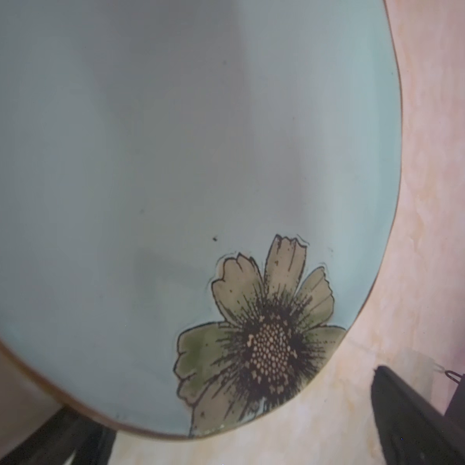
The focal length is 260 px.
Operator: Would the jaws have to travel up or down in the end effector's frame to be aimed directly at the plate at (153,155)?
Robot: up
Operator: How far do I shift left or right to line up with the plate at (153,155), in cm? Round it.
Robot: left: 3 cm
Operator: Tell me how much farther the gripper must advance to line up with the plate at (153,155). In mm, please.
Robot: 29 mm
